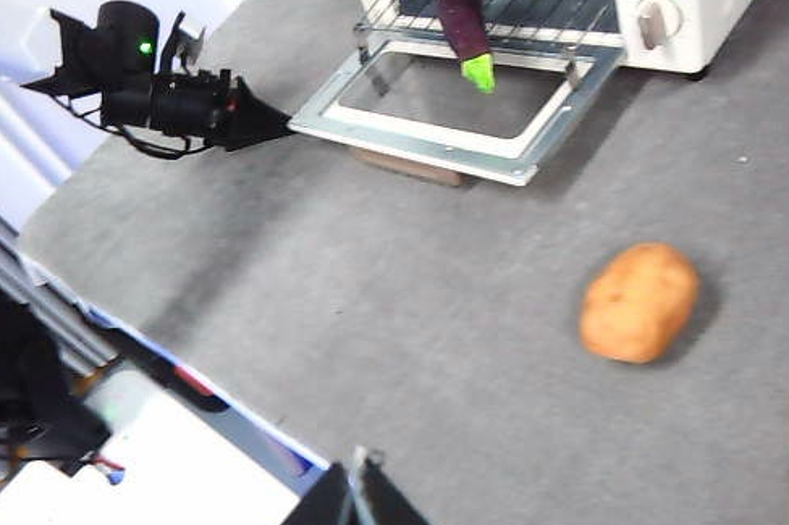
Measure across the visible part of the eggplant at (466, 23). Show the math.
Actual size ≈ 3.7 cm
Opposite edges: (441, 27), (485, 20)
Size in pixels = √((485 - 441)² + (27 - 20)²) = 45 px
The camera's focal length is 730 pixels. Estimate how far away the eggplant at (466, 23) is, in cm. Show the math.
Distance from the camera = focal length × actual size / size in pixels = 730 × 3.7 / 45 = 60.0 cm
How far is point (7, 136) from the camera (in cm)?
149.2
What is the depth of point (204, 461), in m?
0.599
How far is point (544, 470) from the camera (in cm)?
48.4
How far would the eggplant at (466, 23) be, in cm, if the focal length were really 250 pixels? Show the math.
Distance from the camera = focal length × actual size / size in pixels = 250 × 3.7 / 45 = 20.6 cm
